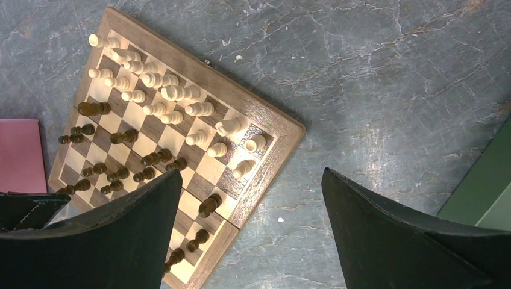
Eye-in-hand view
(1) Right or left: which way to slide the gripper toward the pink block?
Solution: Left
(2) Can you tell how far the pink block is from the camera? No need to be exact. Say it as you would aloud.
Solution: Forty centimetres
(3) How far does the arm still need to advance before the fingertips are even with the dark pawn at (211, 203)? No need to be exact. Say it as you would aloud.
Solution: Five centimetres
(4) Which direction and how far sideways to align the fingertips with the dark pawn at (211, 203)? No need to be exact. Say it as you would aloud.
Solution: Left: five centimetres
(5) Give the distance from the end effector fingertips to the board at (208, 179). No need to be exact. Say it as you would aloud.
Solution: Eighteen centimetres
